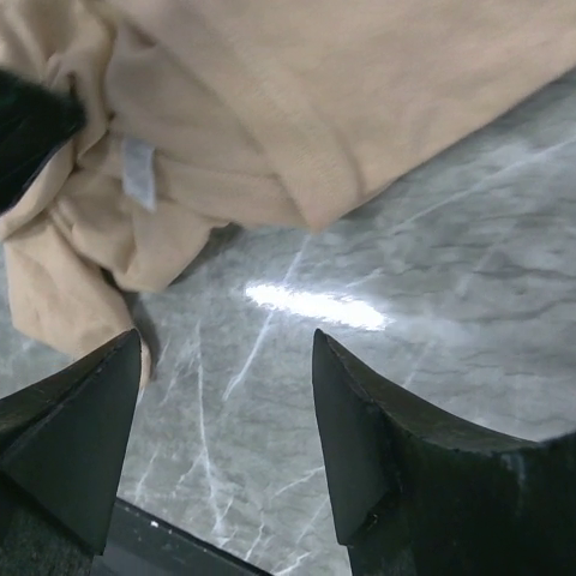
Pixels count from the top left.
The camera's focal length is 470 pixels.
Along the viewing direction, how far away is the cloth located at (x=281, y=111)? Roughly is fine. Tell me briefly. Answer: Roughly 173 mm.
The gripper needs to line up with the cloth located at (x=281, y=111); what side-to-side move does that take? Roughly is fine. Tell me briefly. Answer: 19 mm to the right, roughly.
How far apart are the jaw tips and the white tag located at (x=139, y=185)? Roughly is fine. Tell me briefly. Answer: Around 108 mm, I'd say.
